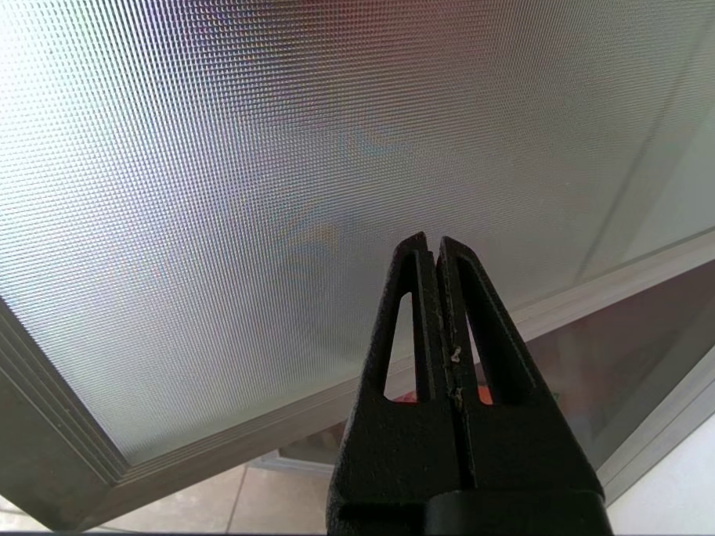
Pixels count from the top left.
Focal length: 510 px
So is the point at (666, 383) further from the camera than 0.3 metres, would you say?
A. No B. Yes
B
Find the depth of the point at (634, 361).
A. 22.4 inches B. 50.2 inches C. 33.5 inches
A
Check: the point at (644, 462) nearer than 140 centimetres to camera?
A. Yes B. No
A
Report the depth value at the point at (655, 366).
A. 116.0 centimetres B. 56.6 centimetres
B
